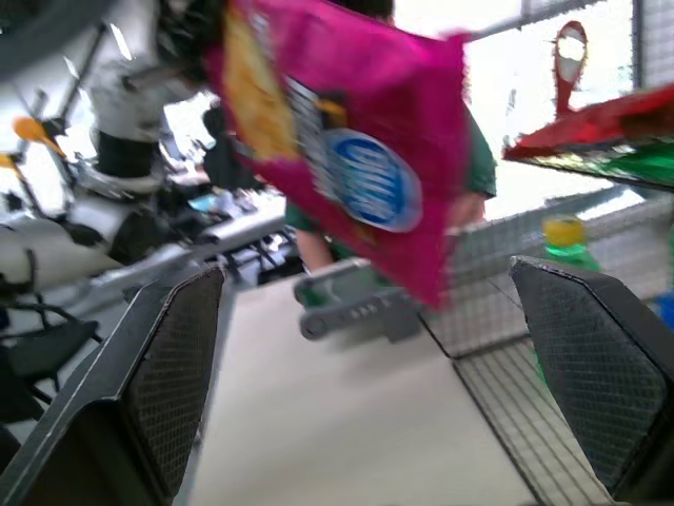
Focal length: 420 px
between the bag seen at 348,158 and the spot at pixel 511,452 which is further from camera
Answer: spot at pixel 511,452
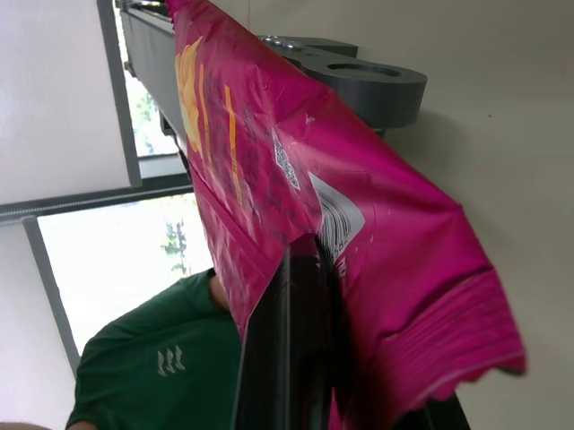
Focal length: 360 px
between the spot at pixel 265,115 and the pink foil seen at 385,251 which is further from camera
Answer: spot at pixel 265,115
